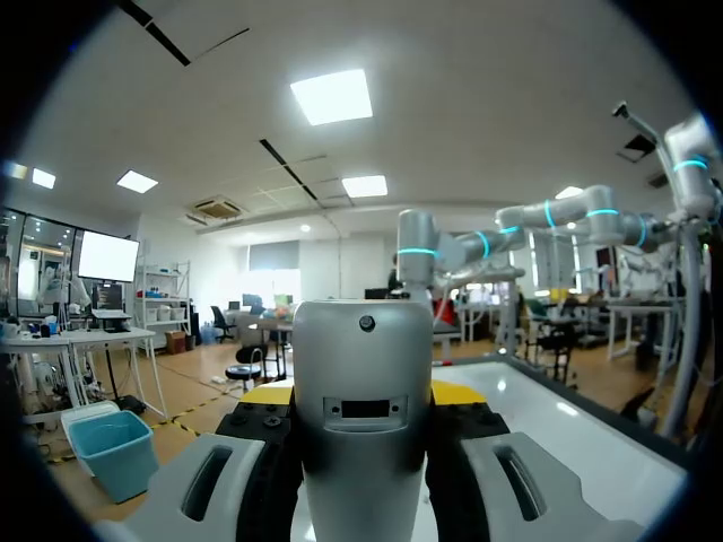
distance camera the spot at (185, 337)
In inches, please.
The spot at (185, 337) sits about 132.5 in away.
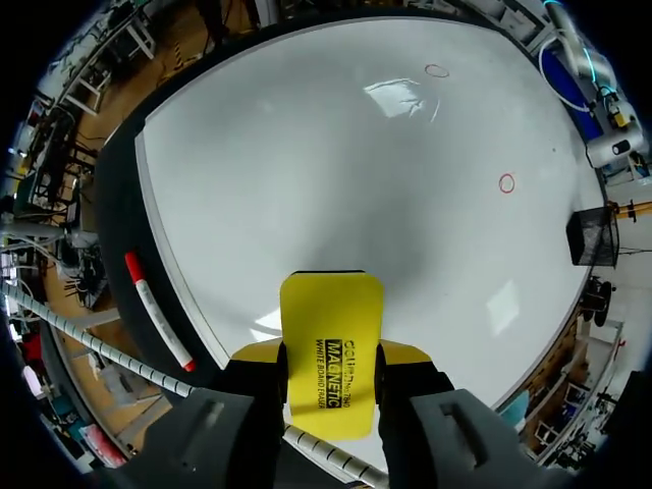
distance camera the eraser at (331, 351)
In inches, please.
The eraser at (331, 351) sits about 3.5 in away.
